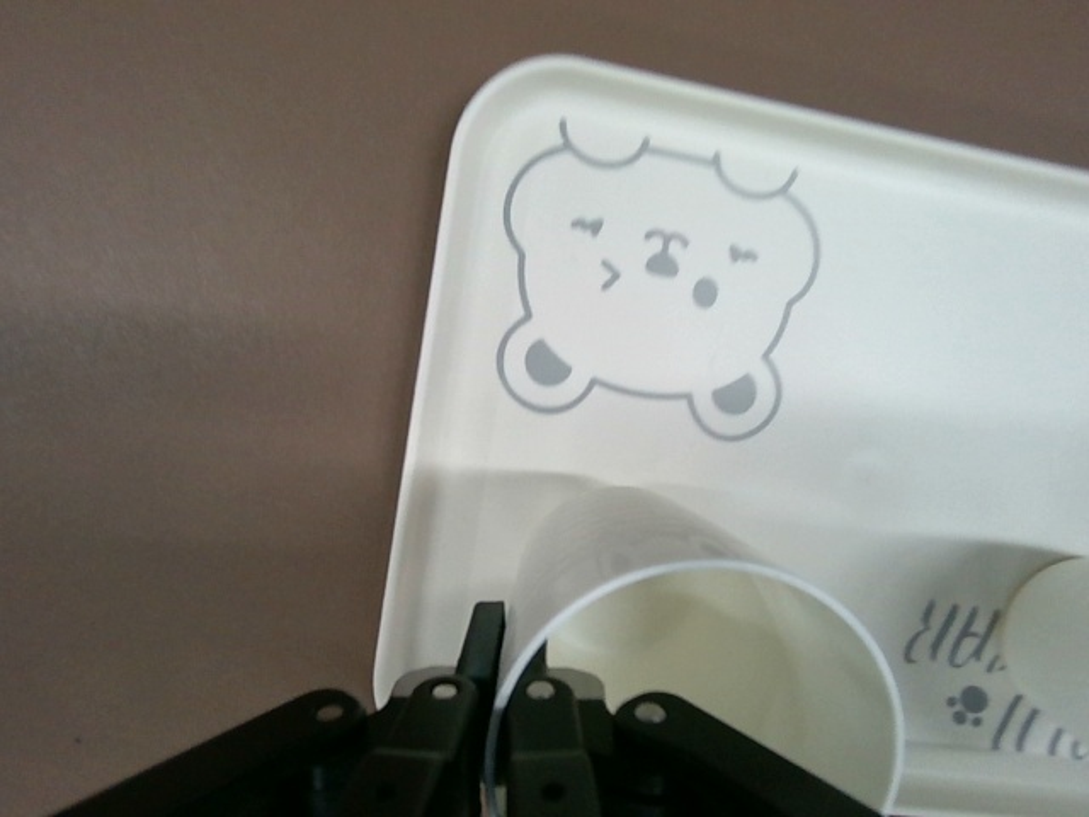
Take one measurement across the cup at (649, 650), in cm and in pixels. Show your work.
Actual span ≈ 7.5 cm
Opposite edges: (503, 651), (878, 649)
Span in the image = sqrt((878 - 503)^2 + (651 - 649)^2) = 375 px
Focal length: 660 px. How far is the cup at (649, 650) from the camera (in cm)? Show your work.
Distance = focal length * actual span / span in the image = 660 * 7.5 / 375 = 13.2 cm
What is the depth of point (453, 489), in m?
0.20
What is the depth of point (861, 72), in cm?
21.4
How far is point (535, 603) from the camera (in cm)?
14.3
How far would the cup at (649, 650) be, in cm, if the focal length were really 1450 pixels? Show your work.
Distance = focal length * actual span / span in the image = 1450 * 7.5 / 375 = 29.0 cm
